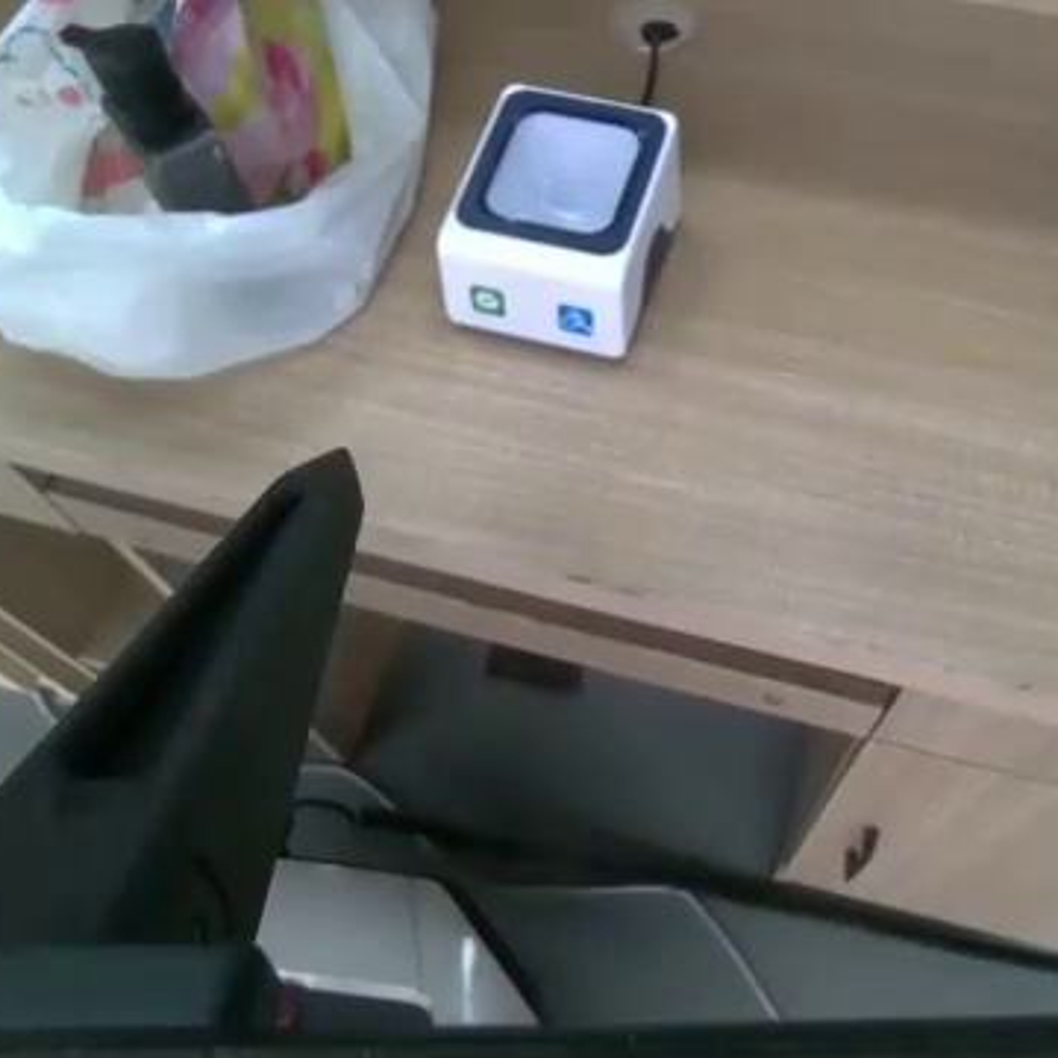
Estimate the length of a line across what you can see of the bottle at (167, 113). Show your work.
True span ≈ 3.3 cm
Edges: (126, 138), (192, 99)
Span in the image = sqrt((192 - 126)^2 + (138 - 99)^2) = 77 px
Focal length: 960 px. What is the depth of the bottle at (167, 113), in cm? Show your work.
Distance = focal length * true span / span in the image = 960 * 3.3 / 77 = 41.1 cm
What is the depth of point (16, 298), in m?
0.422
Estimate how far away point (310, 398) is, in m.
0.461
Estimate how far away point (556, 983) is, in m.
0.964
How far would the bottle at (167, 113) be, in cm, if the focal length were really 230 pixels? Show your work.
Distance = focal length * true span / span in the image = 230 * 3.3 / 77 = 9.9 cm
